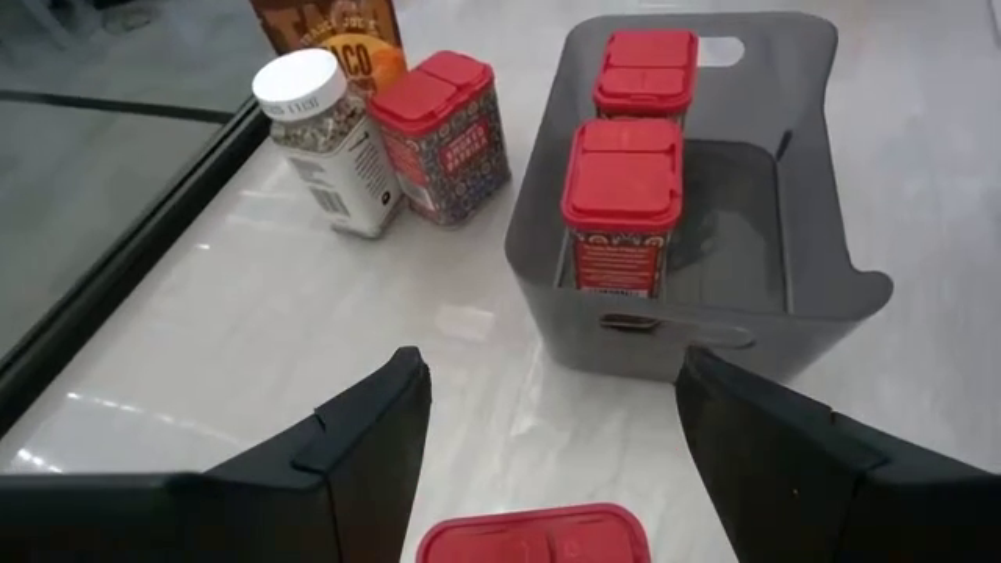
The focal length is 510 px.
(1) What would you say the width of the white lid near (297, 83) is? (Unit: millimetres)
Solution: 48 millimetres
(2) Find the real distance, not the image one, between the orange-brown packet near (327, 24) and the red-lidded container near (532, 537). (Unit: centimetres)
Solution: 33.4 centimetres
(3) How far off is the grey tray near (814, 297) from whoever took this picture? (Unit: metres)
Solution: 0.261 metres
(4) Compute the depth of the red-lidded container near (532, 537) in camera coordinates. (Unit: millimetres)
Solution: 138 millimetres
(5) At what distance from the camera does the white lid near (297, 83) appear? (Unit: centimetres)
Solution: 27.7 centimetres
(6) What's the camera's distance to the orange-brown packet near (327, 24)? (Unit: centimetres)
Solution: 33.2 centimetres
